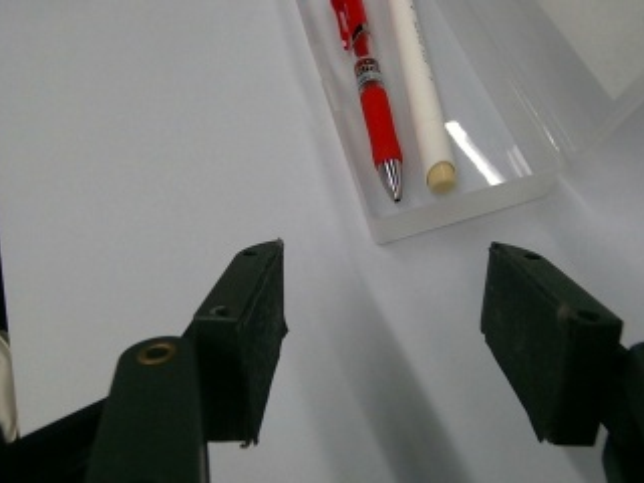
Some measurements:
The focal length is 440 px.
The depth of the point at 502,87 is nineteen centimetres.
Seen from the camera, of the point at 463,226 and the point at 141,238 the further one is the point at 141,238.
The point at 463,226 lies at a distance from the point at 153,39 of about twenty centimetres.
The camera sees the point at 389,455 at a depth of thirteen centimetres.
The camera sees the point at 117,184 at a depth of twenty-one centimetres.
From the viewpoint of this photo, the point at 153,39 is twenty-five centimetres away.
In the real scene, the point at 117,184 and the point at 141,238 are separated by four centimetres, point to point.
